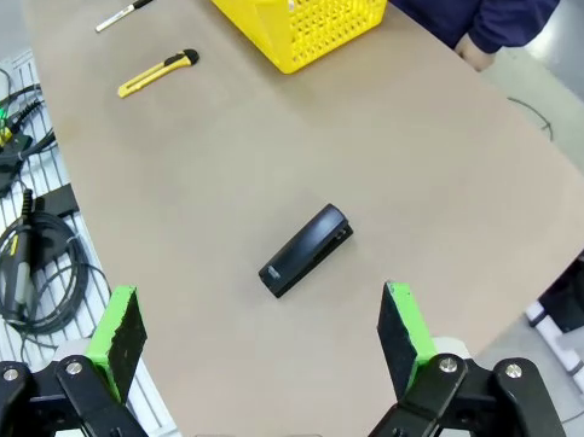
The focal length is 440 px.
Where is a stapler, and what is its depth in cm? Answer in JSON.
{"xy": [306, 249], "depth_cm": 45.8}
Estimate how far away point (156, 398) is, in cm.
57.8
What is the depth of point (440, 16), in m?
0.777
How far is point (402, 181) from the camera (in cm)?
52.8
